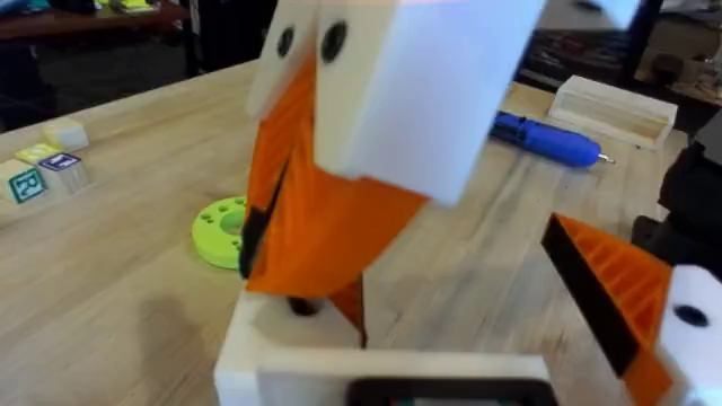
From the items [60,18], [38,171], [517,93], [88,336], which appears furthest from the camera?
[60,18]

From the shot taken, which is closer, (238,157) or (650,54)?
(238,157)

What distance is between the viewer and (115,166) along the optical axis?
0.474m

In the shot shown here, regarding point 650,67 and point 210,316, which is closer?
point 210,316

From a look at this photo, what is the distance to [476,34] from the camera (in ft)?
0.290

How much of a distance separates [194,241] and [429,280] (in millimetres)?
220

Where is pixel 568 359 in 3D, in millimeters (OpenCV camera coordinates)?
(175, 126, 341)

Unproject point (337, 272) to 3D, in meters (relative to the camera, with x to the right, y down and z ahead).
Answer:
(-0.005, 0.017, 0.110)

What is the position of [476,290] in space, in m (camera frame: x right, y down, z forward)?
(0.113, 0.079, 0.390)

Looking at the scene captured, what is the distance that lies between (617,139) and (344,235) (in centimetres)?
77.6

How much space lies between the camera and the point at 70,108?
80.15 inches

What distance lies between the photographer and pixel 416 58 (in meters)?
0.086

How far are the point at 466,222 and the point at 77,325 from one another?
1.249 feet

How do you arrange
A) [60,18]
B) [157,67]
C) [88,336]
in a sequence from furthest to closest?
[157,67] > [60,18] > [88,336]

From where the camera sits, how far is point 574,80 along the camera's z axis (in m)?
0.773

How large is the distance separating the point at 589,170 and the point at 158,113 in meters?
0.636

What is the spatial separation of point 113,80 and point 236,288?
2.522 meters

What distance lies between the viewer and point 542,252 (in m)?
0.447

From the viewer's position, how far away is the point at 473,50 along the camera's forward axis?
0.292 ft

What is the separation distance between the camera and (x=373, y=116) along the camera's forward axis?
0.289ft

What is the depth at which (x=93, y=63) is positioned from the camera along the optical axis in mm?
2521

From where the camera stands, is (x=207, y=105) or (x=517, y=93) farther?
(x=517, y=93)
